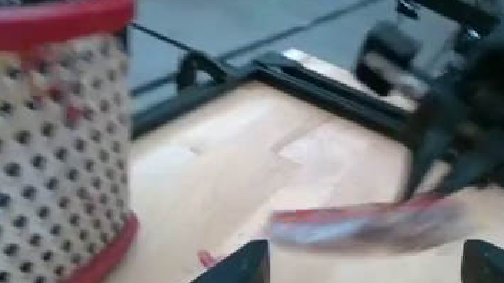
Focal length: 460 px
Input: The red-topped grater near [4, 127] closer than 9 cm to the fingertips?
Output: no
